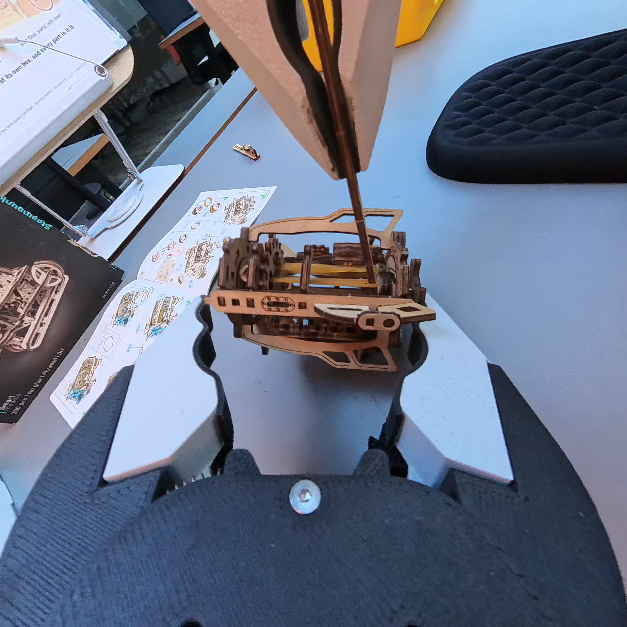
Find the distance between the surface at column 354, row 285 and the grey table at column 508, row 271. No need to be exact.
about 101 mm
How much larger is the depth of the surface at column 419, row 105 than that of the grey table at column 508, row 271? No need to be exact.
about 112 mm
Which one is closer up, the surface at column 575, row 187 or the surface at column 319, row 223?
the surface at column 319, row 223
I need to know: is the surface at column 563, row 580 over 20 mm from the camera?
yes
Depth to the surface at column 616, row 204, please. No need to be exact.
about 144 mm
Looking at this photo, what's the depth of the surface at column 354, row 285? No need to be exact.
about 117 mm
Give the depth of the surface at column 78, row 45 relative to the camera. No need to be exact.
about 319 mm
